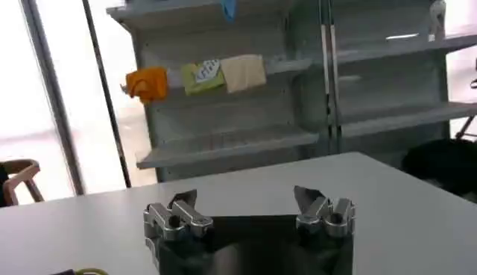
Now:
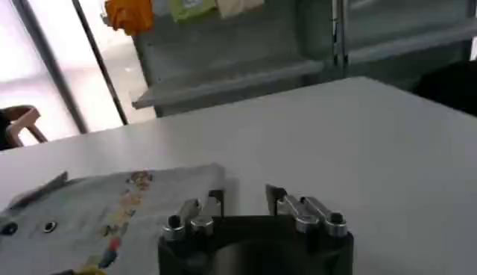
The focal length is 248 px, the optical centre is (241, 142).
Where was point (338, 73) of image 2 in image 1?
[333, 144]
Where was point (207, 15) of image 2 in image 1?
[215, 89]
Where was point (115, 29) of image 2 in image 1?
[131, 97]
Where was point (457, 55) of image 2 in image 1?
[438, 133]
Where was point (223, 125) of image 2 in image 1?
[231, 192]
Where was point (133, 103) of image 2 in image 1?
[138, 163]
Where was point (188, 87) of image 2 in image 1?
[191, 151]
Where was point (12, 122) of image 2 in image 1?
[10, 175]
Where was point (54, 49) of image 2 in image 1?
[68, 109]
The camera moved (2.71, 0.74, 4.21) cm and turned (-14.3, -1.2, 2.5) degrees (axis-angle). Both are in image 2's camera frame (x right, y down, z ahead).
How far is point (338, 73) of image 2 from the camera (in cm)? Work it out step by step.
In image 1: (333, 144)
Lens distortion: small
Without the rotation = (333, 144) rotated by (14.3, 1.2, -2.5) degrees = (341, 76)
Disparity in x = 341 - 338 = 3 px, too small to triangulate
Estimated depth ≈ 104.5 cm
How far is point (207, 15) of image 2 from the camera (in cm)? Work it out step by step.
In image 1: (215, 89)
Lens distortion: small
Without the rotation = (215, 89) rotated by (14.3, 1.2, -2.5) degrees = (214, 21)
Disparity in x = 214 - 207 = 7 px, too small to triangulate
Estimated depth ≈ 101.0 cm
